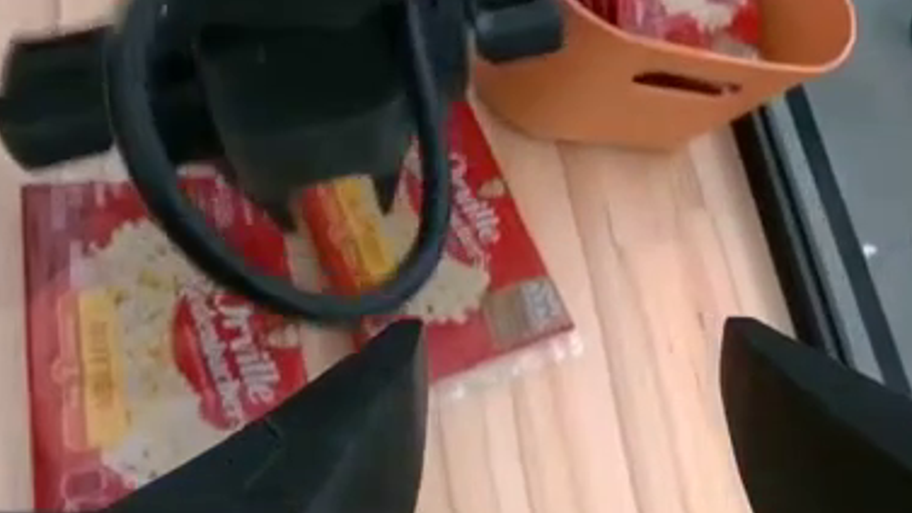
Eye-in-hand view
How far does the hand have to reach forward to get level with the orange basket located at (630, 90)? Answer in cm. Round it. approximately 29 cm
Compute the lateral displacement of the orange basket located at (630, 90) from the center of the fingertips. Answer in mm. 49 mm right
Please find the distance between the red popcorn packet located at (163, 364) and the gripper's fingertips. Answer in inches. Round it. approximately 10 in
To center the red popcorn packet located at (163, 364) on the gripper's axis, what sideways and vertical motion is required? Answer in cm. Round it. 15 cm left, then 11 cm down
